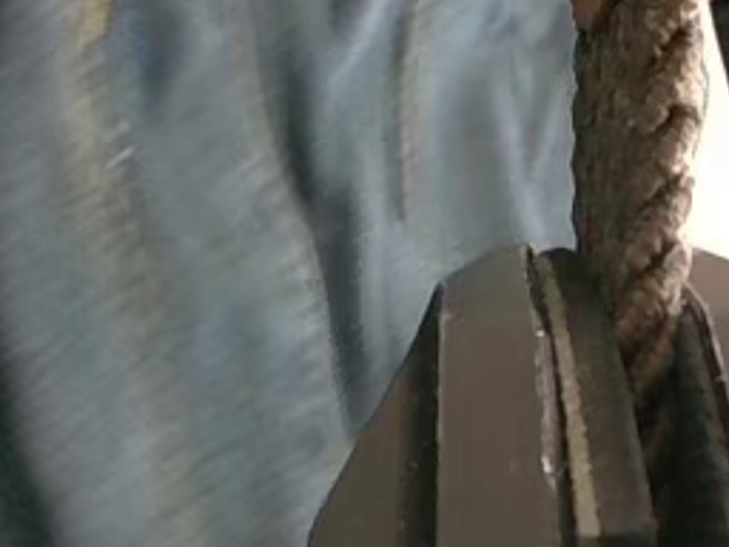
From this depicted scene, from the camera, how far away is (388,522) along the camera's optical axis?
0.06 meters

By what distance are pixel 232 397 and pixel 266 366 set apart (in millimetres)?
10

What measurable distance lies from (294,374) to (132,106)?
0.163 feet

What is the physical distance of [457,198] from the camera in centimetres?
25.7

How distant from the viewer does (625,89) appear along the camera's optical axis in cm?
7.7

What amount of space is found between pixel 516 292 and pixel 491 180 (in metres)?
0.20

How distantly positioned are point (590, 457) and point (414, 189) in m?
0.18

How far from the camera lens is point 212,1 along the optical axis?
0.19 m

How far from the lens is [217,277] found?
0.582ft

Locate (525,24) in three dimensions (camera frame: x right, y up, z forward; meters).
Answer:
(0.042, 0.066, 0.292)

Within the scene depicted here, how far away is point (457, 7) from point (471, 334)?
0.20 m

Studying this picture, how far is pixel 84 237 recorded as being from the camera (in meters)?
0.15

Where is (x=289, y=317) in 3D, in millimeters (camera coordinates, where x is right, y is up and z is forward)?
(-12, -7, 188)

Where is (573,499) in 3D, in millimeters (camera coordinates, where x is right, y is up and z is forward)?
(12, -13, 62)

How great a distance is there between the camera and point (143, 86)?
0.17 meters

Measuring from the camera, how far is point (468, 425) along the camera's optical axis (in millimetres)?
65

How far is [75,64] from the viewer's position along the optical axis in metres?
0.16
